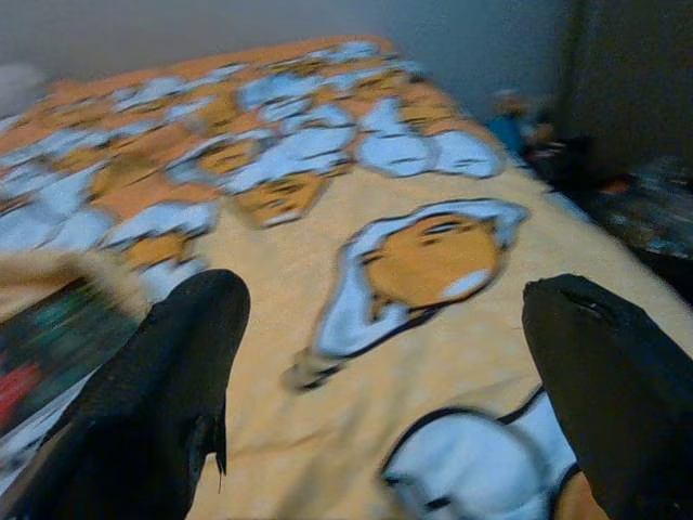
[INFO] the spot at (157, 210) camera distance (cm): 57.7
[INFO] the spot at (547, 468) camera distance (cm): 27.9
[INFO] the spot at (463, 369) camera distance (cm): 32.3
[INFO] the spot at (648, 191) camera distance (cm): 97.2
[INFO] the spot at (250, 436) camera distance (cm): 30.7
[INFO] the spot at (562, 288) camera distance (cm): 9.0
[INFO] distance from the spot at (547, 468) to the spot at (463, 369) (cm): 7.9
[INFO] the spot at (458, 274) depth estimate (cm): 39.3
